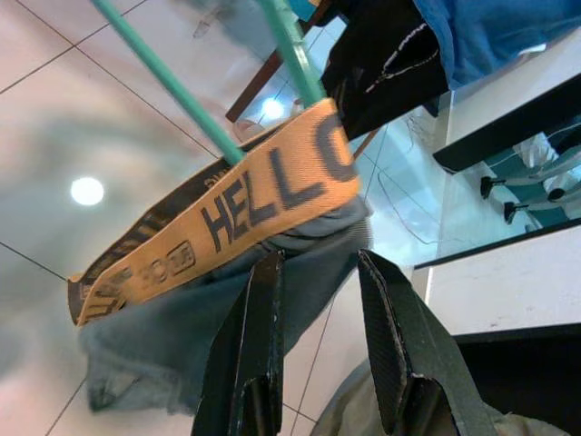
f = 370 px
Query: Is the point at 323,387 nearer the camera than the point at 30,110, or is it the reverse?
Result: The point at 30,110.
Query: Quick check: how far is the grey cloth at 300,264 from the point at 337,178? Roughly is fine.
Result: It's about 0.03 metres.
Query: Of the two, the point at 409,374 and the point at 55,411, which one is farther back?
Result: Farther: the point at 55,411
